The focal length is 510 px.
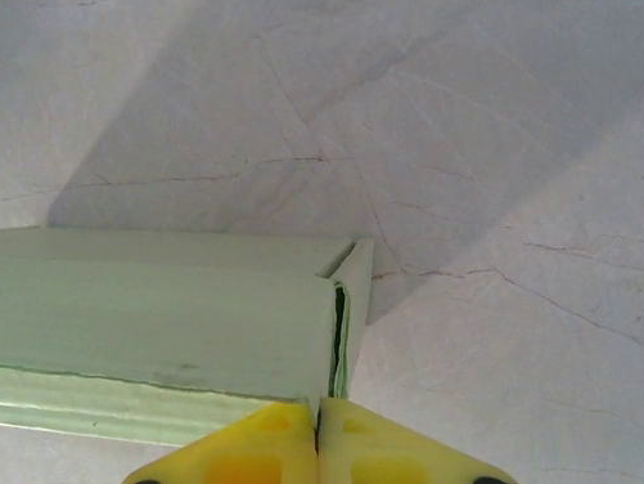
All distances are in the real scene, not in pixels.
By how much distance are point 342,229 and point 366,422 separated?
0.133 meters

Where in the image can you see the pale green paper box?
[121, 312]

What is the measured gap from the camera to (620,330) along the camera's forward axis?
0.646 ft

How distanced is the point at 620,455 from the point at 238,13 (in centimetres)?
23.5

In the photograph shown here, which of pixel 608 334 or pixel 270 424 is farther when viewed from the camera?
pixel 608 334

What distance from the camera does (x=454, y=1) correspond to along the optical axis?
19.8 centimetres

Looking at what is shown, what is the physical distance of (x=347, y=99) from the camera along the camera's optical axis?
0.675 feet

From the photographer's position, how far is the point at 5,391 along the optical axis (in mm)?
96

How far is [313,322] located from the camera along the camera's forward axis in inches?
4.23

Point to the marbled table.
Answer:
(507,119)

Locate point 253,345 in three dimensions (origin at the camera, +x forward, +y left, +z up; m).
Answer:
(0.099, 0.013, -0.020)

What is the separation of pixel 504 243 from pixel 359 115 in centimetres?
7.7

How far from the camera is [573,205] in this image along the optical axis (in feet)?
0.644

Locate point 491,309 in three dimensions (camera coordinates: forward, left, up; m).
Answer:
(0.203, -0.068, -0.027)

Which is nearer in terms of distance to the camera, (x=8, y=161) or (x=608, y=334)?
(x=608, y=334)

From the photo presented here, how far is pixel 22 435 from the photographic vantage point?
236 mm

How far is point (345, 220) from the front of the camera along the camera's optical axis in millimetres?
209
